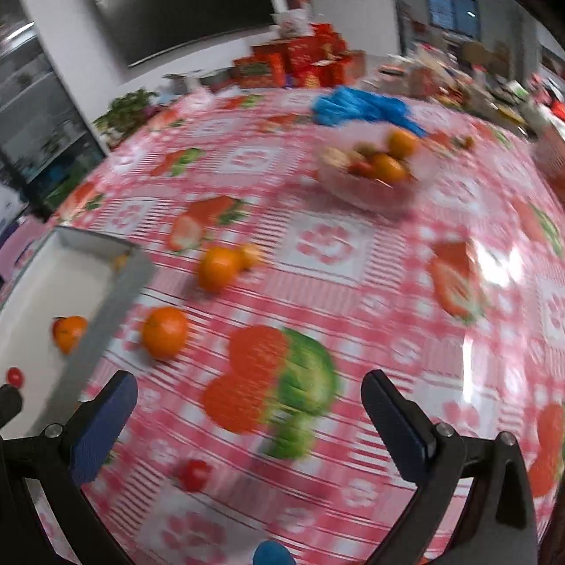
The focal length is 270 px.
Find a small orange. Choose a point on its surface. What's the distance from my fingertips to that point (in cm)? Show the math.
Where the fingertips would meet: pixel (250, 370), depth ≈ 12.9 cm
Small orange: pixel (164, 330), depth ≈ 16.8 cm
Ahead = object depth - fingertip depth = 16.8 - 12.9 = 3.9 cm
Right of the fingertips ≈ -5.6 cm
Down from the fingertips ≈ -1.5 cm
Total distance = √(ahead² + right² + down²) = √(3.9² + (-5.6)² + (-1.5)²) = 7.0 cm
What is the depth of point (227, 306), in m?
0.20
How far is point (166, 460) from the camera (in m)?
0.15
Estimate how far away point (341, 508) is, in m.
0.11
